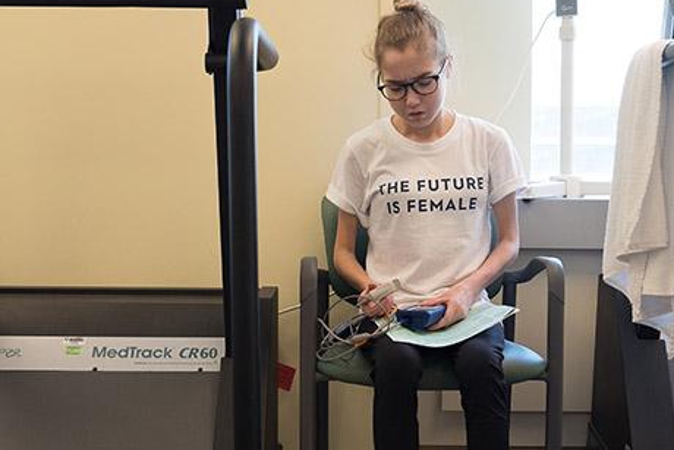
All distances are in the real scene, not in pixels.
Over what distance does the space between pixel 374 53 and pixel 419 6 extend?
0.47 ft

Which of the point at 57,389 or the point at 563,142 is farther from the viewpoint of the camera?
the point at 563,142

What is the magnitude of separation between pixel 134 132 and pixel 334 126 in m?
0.54

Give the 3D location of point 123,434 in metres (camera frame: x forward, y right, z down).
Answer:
(2.08, -0.47, 0.47)

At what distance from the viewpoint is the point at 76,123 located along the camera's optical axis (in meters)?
2.56

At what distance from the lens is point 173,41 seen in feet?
8.31

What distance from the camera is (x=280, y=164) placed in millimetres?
2558

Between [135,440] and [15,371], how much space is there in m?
0.36

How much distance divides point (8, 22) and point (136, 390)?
1076 mm

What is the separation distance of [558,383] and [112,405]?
1.00m

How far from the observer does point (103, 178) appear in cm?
257

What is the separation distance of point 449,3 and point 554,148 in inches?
20.8

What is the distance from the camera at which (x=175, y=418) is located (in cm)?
210

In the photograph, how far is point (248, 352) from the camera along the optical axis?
1217 millimetres

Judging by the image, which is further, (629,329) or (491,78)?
(491,78)

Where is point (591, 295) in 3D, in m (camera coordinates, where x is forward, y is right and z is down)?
(2.55, 0.70, 0.19)

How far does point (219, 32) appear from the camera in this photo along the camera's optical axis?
181cm

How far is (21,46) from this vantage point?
255cm

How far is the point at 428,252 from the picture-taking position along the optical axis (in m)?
2.15

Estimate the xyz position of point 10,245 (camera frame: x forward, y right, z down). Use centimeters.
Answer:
(259, -89, 6)

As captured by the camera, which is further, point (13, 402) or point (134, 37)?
point (134, 37)
